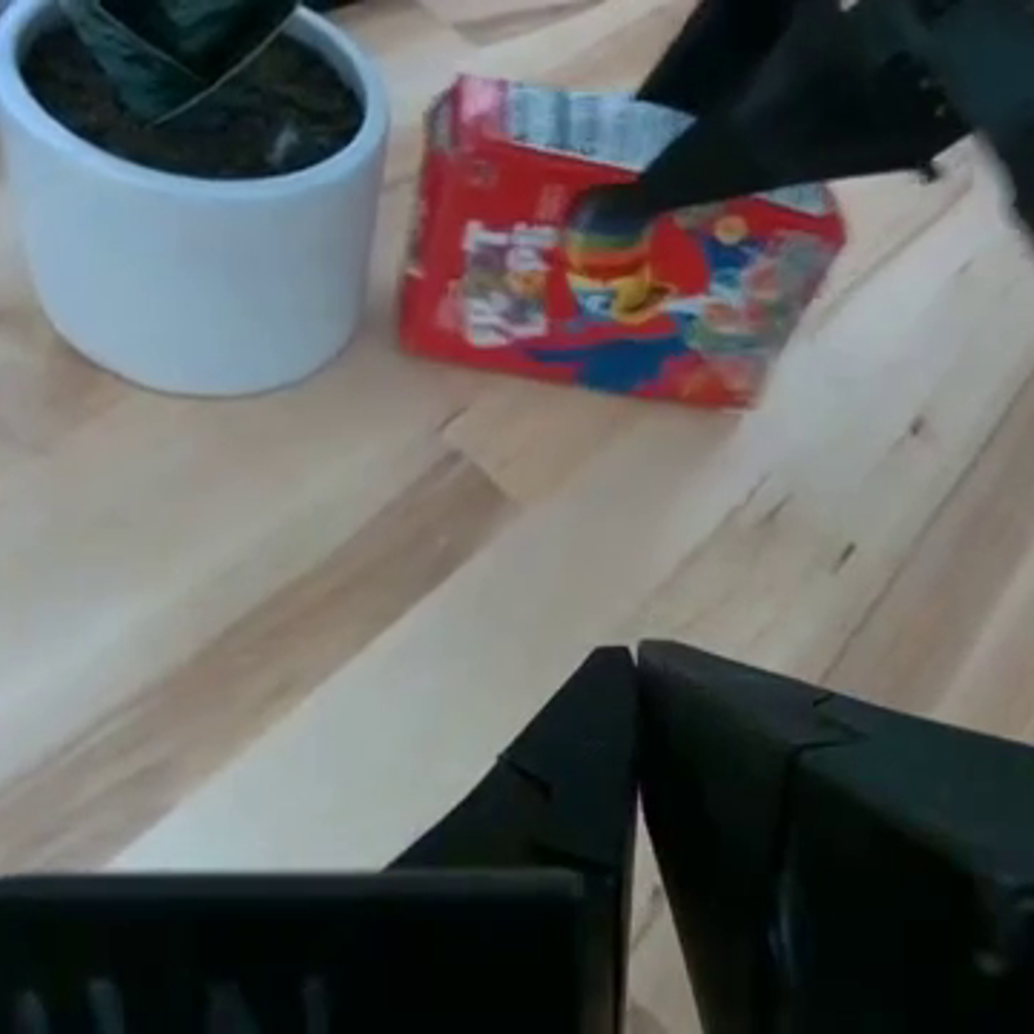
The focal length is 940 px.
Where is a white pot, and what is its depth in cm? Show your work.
Pixel: (196, 271)
Opposite edges: (12, 192), (373, 208)
Size in pixels = sqrt((373 - 12)^2 + (208 - 192)^2) = 361 px
Real size: about 8.9 cm
Depth = focal length * real size / size in pixels = 940 * 8.9 / 361 = 23.2 cm
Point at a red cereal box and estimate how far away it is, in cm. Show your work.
Pixel: (630, 305)
Opposite edges: (417, 207), (818, 281)
Size in pixels = sqrt((818 - 417)^2 + (281 - 207)^2) = 408 px
Real size: about 12.0 cm
Depth = focal length * real size / size in pixels = 940 * 12.0 / 408 = 27.6 cm
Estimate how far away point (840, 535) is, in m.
0.31
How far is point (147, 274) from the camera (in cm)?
23.2
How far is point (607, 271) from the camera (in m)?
0.28
